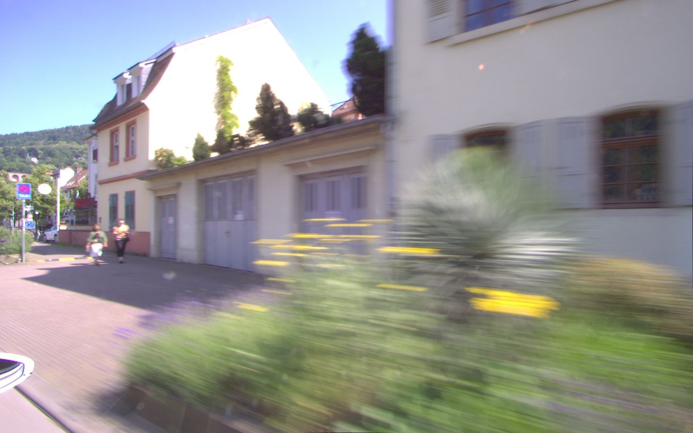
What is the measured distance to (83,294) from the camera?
743 cm

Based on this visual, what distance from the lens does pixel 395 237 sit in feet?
24.8

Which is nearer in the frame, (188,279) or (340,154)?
(340,154)

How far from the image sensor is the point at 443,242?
2.83m

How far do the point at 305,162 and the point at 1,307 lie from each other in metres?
6.57

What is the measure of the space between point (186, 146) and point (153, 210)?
386 centimetres

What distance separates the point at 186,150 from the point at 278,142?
9487 mm

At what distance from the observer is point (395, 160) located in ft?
24.4

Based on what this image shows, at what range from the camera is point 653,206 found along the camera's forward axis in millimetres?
5380

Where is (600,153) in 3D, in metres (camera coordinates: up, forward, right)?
(1.09, 5.77, 4.13)

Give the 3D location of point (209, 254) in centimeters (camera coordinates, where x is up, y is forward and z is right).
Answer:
(-117, 1347, -521)

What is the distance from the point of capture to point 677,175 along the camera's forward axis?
203 inches

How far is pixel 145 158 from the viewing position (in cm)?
1749

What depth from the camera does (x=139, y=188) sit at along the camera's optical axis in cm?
1786

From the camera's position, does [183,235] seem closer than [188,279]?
No

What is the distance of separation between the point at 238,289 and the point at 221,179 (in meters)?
5.82

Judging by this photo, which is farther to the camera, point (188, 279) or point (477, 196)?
point (188, 279)

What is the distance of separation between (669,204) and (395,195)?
4395 mm

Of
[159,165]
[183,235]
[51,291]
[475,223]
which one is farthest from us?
[159,165]

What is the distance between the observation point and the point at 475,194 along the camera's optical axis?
8.61ft

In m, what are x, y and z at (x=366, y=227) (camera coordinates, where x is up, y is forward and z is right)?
(-0.10, 8.25, 0.46)

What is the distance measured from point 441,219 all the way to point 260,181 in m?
8.95

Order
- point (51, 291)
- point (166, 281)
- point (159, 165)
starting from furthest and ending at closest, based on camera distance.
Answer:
1. point (159, 165)
2. point (166, 281)
3. point (51, 291)
